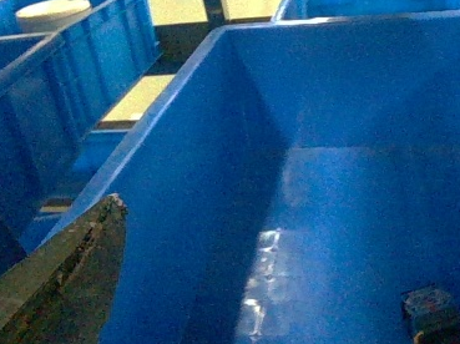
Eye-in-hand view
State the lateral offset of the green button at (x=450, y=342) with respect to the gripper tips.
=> 4.1 in right, roughly.
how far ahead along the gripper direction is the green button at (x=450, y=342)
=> Around 5.7 in forward.
